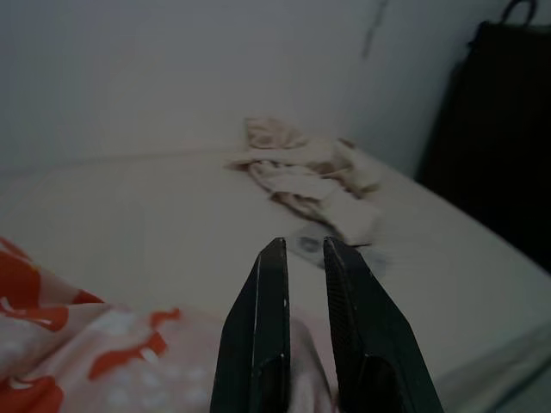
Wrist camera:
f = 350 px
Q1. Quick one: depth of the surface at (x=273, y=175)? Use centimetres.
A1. Maybe 94.6 cm.

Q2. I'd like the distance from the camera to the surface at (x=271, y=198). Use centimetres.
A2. I'd say 90.7 cm.

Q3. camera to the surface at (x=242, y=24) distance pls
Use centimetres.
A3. Somewhere near 95.6 cm.

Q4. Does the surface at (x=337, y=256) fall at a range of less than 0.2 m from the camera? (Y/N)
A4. Y

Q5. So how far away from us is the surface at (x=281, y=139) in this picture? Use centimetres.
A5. Close to 114.9 cm.

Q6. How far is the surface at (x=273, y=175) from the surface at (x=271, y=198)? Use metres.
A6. Just about 0.074 m.

